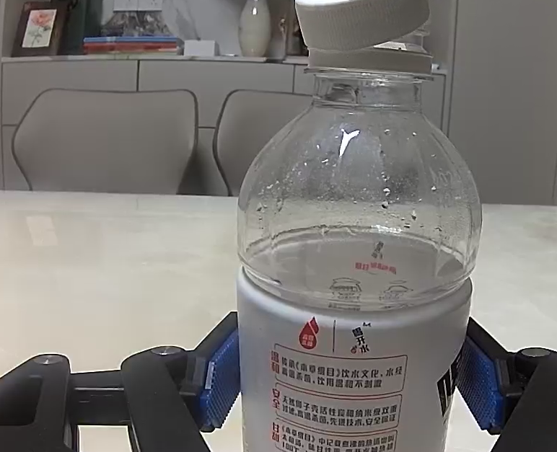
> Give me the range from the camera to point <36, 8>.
4.6 ft
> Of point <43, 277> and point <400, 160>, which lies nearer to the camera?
Point <400, 160>
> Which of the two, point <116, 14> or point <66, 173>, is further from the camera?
Point <116, 14>
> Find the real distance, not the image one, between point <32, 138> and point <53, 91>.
0.4 ft
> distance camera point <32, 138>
3.8 ft
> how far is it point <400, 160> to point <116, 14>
5.8 ft
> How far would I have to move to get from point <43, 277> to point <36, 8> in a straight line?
4.3 ft
